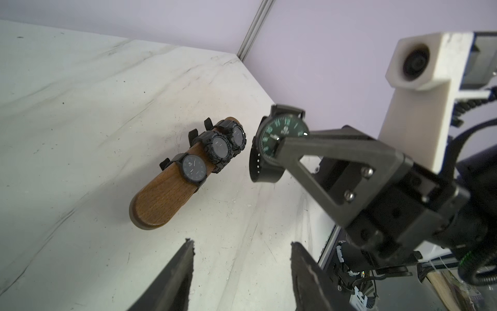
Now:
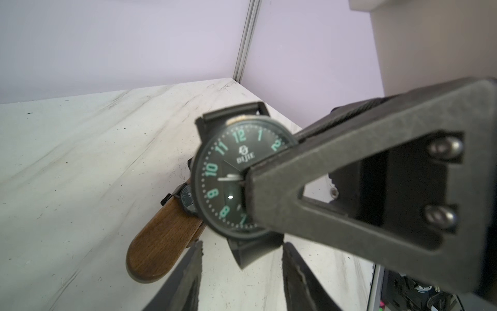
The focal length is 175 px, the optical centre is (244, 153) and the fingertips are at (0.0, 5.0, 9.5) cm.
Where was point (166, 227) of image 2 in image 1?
[166, 187]
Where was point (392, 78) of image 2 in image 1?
[388, 129]
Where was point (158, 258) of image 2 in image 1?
[159, 212]
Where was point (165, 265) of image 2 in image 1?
[164, 218]
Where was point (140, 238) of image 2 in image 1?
[145, 192]
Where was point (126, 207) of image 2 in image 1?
[122, 161]
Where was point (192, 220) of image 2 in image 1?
[189, 186]
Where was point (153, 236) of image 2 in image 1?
[156, 193]
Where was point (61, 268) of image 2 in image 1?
[59, 203]
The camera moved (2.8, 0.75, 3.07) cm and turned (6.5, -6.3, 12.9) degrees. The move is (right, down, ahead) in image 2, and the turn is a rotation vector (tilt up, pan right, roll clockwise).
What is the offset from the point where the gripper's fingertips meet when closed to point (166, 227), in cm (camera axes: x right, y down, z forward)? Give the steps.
Same point in image 1: (166, 187)
Lens distortion: small
Corrected for the turn = (166, 187) rotated by (-6.5, 6.3, -12.9) degrees = (197, 221)
Disparity in x = 197 - 166 = 31 px
Pixels from centre = 197 - 244 = -47 px
Depth = (focal length * move right - pixels from centre * move ahead) / disparity = (175 * 2.8 - (-47) * 3.07) / 31 = (490 - (-144.29)) / 31 = 634.29 / 31 = 20.5 cm
Right of the camera: about -9.2 cm
Down from the camera: about 8.1 cm
Offset = (right, down, depth) - fingertips = (-9.2, 8.1, 20.5) - (0.0, 5.0, 9.5) = (-9.2, 3.1, 11.0) cm
Between the fingers? no
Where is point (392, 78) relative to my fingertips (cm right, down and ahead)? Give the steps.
Same point in image 1: (388, 129)
Lens distortion: small, but non-square pixels can throw off triangulation
Depth by eye: about 9.9 cm
Right of the camera: about 8.4 cm
Down from the camera: about -4.0 cm
Offset = (right, down, depth) - fingertips = (8.4, -4.0, 9.9) - (0.0, 5.0, 9.5) = (8.4, -9.0, 0.4) cm
Between the fingers? no
